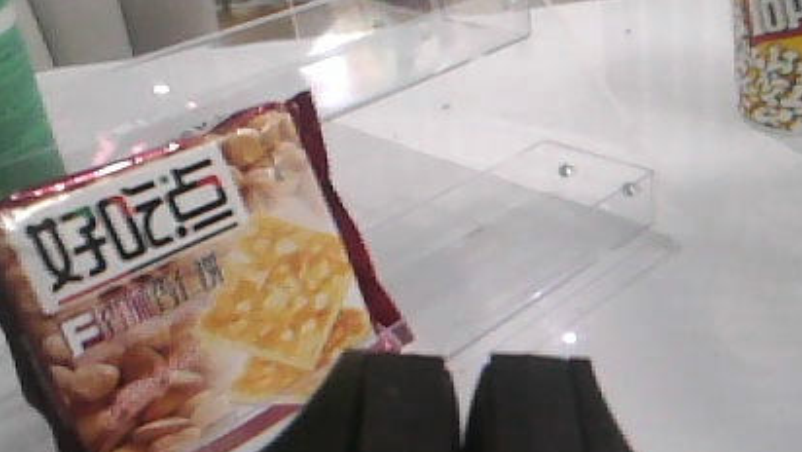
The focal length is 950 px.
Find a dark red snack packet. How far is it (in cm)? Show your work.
Pixel: (176, 308)
Edges: (21, 383), (356, 226)
Apparent size = √((356 − 21)² + (383 − 226)²) = 370 px
True size ≈ 13.7 cm
Depth = focal length × true size ÷ apparent size = 950 × 13.7 ÷ 370 = 35.2 cm
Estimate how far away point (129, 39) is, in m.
1.480
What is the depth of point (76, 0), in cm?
138.6
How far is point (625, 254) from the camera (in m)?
0.494
